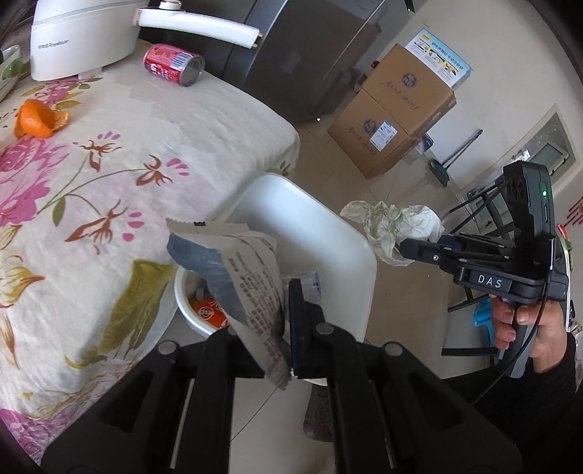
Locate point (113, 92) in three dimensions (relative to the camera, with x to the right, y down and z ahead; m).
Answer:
(-0.220, -0.180, 0.188)

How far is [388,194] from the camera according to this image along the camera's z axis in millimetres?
1048

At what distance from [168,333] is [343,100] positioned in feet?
4.15

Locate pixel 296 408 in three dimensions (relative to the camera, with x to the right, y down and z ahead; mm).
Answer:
(33, 405, 388)

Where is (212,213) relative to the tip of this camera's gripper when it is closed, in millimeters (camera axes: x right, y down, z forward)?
(-57, -48, 48)

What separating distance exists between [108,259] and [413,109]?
103.1 cm

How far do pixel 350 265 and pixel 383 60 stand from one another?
0.93m

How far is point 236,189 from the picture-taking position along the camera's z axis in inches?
8.01

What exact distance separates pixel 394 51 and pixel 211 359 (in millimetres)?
1110

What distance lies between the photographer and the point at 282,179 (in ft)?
1.00

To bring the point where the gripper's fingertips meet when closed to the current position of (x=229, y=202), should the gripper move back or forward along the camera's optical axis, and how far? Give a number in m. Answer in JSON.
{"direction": "forward", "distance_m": 0.072}

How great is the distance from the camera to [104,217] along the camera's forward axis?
12.8 cm

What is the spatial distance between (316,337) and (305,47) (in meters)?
0.61

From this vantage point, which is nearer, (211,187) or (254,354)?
(254,354)

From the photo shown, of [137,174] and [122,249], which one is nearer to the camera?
[122,249]

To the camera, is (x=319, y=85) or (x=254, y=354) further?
(x=319, y=85)

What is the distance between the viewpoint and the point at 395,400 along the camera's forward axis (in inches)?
1.77

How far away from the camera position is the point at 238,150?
22.6 centimetres

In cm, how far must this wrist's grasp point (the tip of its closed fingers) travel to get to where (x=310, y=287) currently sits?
25.4

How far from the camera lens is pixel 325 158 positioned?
0.90 meters

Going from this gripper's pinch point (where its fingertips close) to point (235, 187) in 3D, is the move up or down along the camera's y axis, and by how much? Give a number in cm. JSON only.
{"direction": "up", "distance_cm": 7.4}

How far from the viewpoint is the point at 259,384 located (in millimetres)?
388

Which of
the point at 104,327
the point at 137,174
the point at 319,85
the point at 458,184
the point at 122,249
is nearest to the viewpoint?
the point at 104,327

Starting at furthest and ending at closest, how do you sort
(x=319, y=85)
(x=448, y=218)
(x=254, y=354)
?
(x=448, y=218) → (x=319, y=85) → (x=254, y=354)

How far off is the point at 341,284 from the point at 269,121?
27.6cm

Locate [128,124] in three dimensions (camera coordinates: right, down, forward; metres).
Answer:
(-0.163, -0.112, 0.178)

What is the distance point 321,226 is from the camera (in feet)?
1.11
